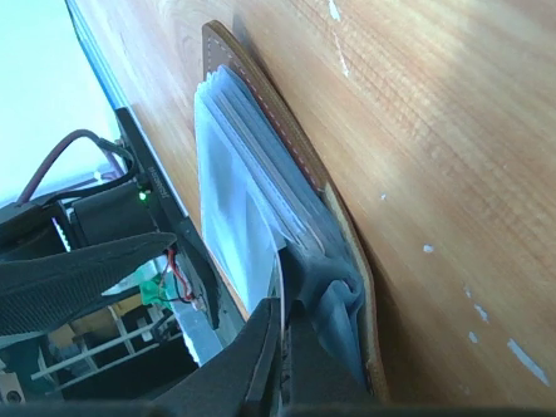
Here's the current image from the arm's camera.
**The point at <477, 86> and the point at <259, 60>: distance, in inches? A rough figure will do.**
The segment joining the point at <477, 86> and the point at <259, 60> has a length of 3 inches.

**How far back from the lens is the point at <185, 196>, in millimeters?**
The depth of the point at <185, 196> is 357 millimeters.

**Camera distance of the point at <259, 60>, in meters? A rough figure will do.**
The point at <259, 60> has a depth from the camera of 0.15 meters.

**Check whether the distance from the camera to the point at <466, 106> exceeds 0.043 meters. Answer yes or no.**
Yes

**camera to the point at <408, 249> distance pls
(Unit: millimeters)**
Along the camera's viewing axis, the point at <408, 249> is 108 millimeters out.

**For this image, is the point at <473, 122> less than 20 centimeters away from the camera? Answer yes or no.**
Yes

